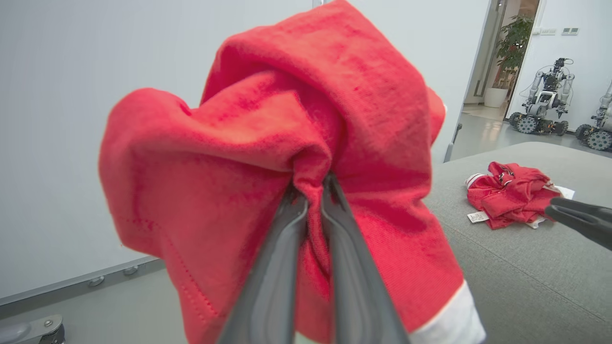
So how far away from us is the spot at (82, 57) in this picture?
A) 9.3 cm
B) 4.3 cm
C) 20.3 cm
D) 44.3 cm
D
How far apart are the potted plant at (515, 44) and the spot at (322, 132) in real space, point to point?
A) 1037.4 cm
B) 528.6 cm
B
how far between the spot at (547, 195) and the spot at (73, 29)
A) 96.1 cm
B) 186.8 cm
A
Which is the far one, the potted plant at (515, 44) or the spot at (547, 195)?
A) the potted plant at (515, 44)
B) the spot at (547, 195)
A
The spot at (73, 29) closer than 24 cm to the lens?
A) No
B) Yes
A
How much distance separates the camera from the spot at (297, 84)?
A) 4.5 cm
B) 2.3 cm
C) 8.7 cm
C
Checking: how far is the spot at (545, 57) from my camera right now?
A) 297.0 cm
B) 201.3 cm
C) 438.1 cm
D) 646.3 cm
A
